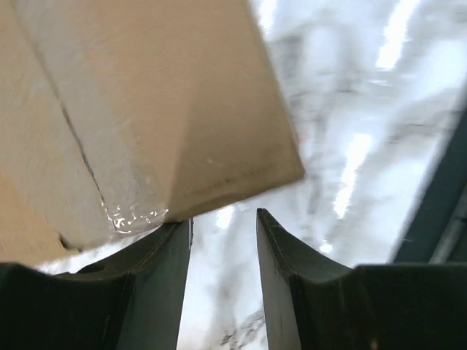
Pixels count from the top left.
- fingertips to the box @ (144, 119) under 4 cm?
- no
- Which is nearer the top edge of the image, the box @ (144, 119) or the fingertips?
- the box @ (144, 119)
